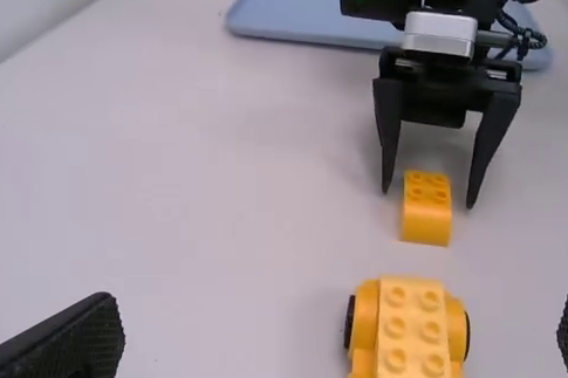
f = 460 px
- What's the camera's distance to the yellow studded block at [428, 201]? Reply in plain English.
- Seen from the camera, the yellow studded block at [428, 201] lies at a depth of 30.0 cm.
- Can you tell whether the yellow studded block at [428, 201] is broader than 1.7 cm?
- yes
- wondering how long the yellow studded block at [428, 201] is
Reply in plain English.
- A ruler laid along the yellow studded block at [428, 201] would read about 4.9 cm.
